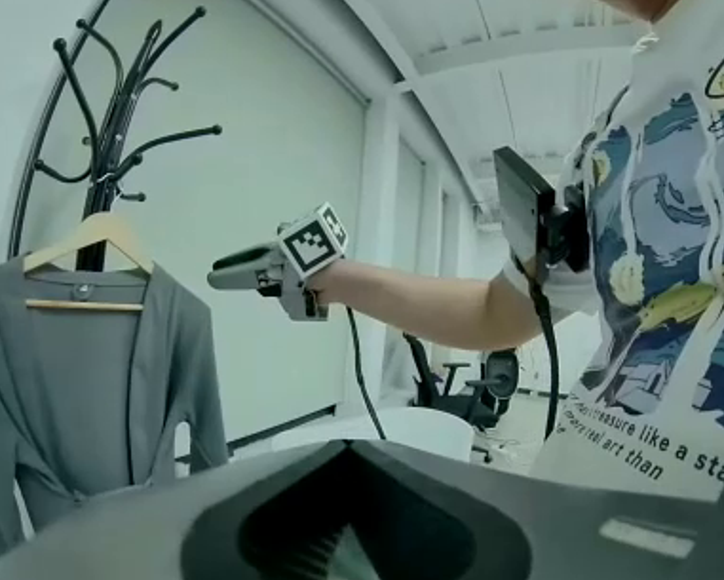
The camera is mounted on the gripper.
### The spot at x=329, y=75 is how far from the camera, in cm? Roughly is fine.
143 cm

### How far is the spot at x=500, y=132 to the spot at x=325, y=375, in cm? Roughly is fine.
242 cm

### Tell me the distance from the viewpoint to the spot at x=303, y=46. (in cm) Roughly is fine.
124 cm

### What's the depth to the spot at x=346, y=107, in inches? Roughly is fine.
62 in

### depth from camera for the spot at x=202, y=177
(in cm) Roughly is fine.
92 cm

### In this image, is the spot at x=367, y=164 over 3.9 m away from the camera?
No

